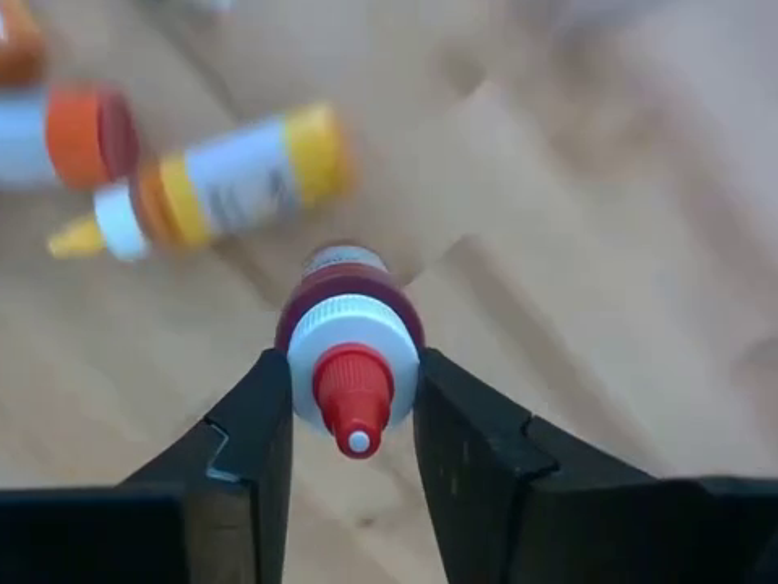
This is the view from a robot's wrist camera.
The distance between the lens and the yellow-orange bottle at (266, 171) is one hundred eighty-nine millimetres.
The longest side of the red cap at (352, 370) is approximately nineteen millimetres.
To grasp the red cap at (352, 370), the gripper must open about twelve millimetres.
A grasp on the yellow-orange bottle at (266, 171) requires a jaw opening of about thirty-four millimetres.
Along the camera's viewing axis, the red cap at (352, 370) is eighty-nine millimetres out.
Tip to tip, the yellow-orange bottle at (266, 171) measures about one hundred twenty-one millimetres.
